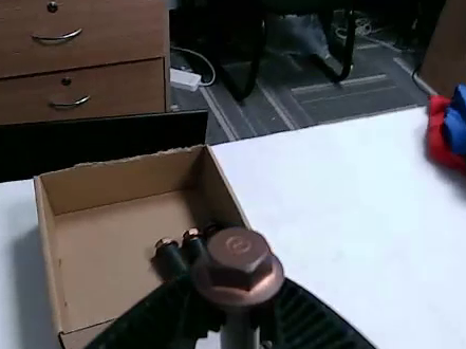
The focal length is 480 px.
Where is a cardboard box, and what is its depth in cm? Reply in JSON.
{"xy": [104, 213], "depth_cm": 43.5}
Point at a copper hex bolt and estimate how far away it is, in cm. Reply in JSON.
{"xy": [240, 275], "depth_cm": 11.3}
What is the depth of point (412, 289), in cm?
41.4
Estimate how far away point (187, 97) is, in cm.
186.3
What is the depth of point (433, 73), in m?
2.051
